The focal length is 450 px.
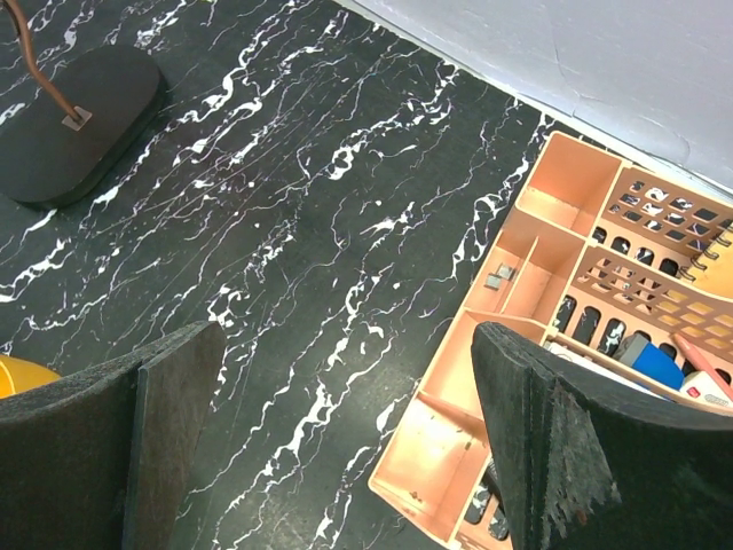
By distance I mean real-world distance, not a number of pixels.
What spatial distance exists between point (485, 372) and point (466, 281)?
302mm

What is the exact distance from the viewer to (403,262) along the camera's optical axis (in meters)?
0.441

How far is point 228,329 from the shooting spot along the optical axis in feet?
1.400

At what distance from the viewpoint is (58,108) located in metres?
0.495

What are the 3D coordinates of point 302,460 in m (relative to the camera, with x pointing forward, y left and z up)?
(0.387, 0.056, -0.156)

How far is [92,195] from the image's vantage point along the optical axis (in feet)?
1.572

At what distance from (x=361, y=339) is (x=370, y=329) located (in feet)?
0.042

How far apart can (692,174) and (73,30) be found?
2.435 ft

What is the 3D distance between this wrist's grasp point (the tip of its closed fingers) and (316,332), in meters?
0.278

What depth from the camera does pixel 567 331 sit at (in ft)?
1.337

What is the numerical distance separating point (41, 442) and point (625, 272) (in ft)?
1.323

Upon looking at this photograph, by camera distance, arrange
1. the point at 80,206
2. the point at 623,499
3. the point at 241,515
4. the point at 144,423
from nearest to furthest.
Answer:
the point at 623,499 < the point at 144,423 < the point at 241,515 < the point at 80,206

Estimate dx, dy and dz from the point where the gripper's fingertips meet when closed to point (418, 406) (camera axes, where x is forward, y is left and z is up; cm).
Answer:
(24.4, -5.3, -9.4)

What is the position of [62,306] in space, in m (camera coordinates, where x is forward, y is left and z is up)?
(0.441, 0.301, -0.027)

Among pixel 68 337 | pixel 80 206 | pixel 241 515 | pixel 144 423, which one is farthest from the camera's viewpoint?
pixel 80 206

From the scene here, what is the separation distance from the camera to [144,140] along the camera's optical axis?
1.639 feet

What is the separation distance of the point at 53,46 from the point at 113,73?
12.0 cm

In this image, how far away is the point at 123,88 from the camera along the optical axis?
499 mm

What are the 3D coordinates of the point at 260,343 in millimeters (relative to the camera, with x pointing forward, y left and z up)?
(421, 100, -60)

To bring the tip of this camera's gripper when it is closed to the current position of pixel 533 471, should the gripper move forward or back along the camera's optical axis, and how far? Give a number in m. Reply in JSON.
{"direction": "back", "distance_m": 0.048}

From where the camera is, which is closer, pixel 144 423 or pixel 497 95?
pixel 144 423

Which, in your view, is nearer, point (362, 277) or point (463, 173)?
point (362, 277)

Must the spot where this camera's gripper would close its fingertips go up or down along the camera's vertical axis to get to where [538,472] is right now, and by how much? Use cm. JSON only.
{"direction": "down", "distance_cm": 2.5}

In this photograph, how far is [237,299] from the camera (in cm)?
43.6

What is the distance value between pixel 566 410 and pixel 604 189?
13.94 inches

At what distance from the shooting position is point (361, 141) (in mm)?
488

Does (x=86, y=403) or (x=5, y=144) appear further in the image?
(x=5, y=144)
